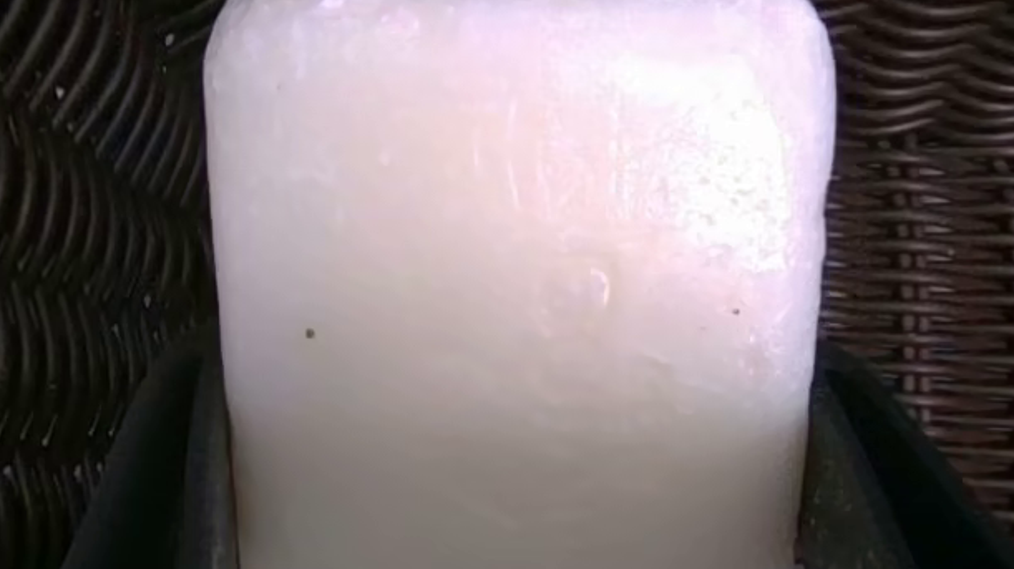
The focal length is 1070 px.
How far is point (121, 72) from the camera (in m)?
0.164
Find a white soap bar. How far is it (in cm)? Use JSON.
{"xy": [515, 377], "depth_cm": 11.2}
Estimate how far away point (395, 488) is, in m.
0.115
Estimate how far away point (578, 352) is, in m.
0.112
